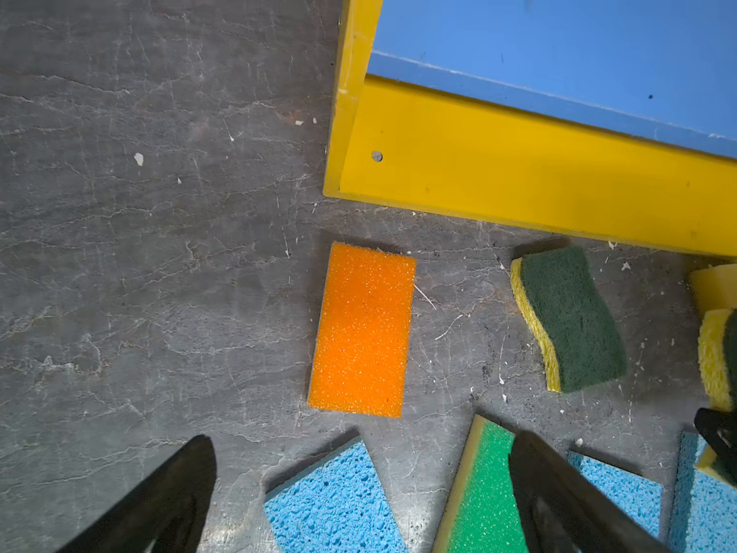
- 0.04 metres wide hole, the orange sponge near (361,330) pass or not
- No.
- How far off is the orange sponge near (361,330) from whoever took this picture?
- It's about 239 millimetres away.
